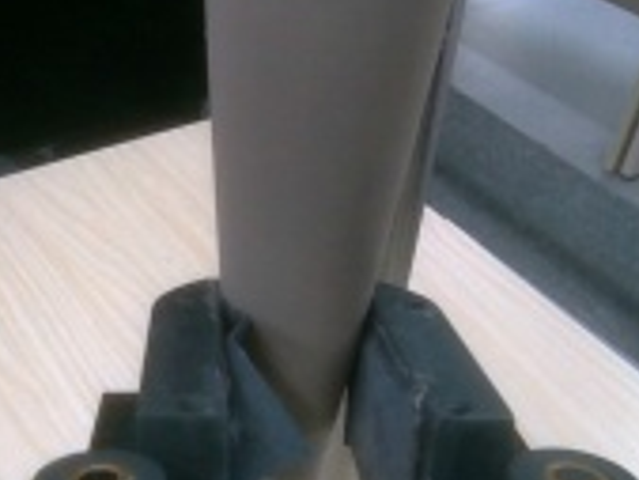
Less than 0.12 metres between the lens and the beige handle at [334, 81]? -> Yes.
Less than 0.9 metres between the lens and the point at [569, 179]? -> No.
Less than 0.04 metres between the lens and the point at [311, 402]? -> No.
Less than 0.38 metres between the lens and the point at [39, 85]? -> No.
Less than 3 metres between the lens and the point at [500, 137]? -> Yes.
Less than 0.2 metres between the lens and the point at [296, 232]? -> Yes.
